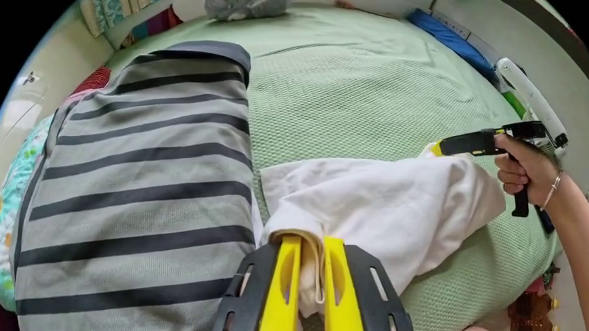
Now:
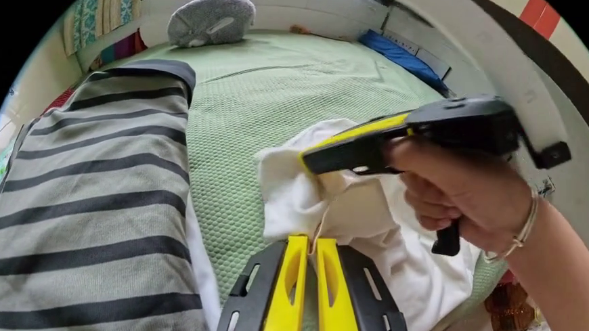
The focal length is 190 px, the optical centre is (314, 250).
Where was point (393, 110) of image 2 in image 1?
[445, 99]
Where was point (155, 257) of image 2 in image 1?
[231, 245]
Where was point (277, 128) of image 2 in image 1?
[330, 112]
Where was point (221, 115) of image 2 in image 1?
[272, 95]
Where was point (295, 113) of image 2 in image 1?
[348, 97]
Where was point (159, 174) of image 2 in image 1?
[228, 164]
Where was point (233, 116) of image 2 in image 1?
[285, 97]
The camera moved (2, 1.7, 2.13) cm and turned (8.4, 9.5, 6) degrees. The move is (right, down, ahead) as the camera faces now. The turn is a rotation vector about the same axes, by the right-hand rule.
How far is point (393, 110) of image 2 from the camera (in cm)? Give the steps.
Match in image 1: (445, 99)
Lens distortion: too large to triangulate
Depth ≈ 41.1 cm
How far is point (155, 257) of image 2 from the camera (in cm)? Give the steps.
Match in image 1: (231, 245)
Lens distortion: too large to triangulate
Depth ≈ 9.3 cm
